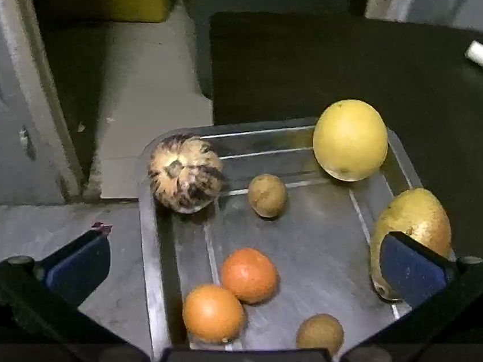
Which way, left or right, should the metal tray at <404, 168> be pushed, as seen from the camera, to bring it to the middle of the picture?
left
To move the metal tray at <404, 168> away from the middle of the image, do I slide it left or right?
right
